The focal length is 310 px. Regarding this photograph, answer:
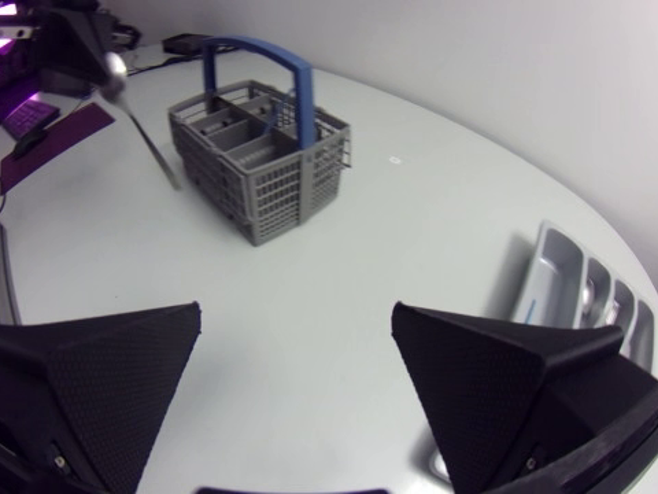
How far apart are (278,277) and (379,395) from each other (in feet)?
0.555

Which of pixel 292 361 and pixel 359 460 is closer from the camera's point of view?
pixel 359 460

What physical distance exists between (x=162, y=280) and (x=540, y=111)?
748 mm

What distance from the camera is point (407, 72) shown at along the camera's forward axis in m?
0.658

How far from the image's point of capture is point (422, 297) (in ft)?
1.138

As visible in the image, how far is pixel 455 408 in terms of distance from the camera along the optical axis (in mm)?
67

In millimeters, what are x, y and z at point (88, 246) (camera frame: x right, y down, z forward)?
(-339, 4, 346)

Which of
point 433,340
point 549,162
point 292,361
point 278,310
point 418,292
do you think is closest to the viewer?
point 433,340

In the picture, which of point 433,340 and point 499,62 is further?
point 499,62

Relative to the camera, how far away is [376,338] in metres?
0.312

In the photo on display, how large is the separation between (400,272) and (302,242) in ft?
0.413

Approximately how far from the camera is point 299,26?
0.745m

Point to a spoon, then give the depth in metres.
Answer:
(117, 88), 0.154 metres

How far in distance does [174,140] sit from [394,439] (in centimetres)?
46.9

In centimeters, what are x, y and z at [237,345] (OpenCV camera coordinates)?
(-9.0, 9.9, 29.3)

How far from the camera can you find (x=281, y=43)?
2.697 ft

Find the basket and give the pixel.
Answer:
[251, 163]

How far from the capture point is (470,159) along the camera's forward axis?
54.6cm

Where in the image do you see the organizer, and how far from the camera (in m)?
(559, 297), 0.348 m

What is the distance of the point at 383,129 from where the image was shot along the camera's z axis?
0.583 meters
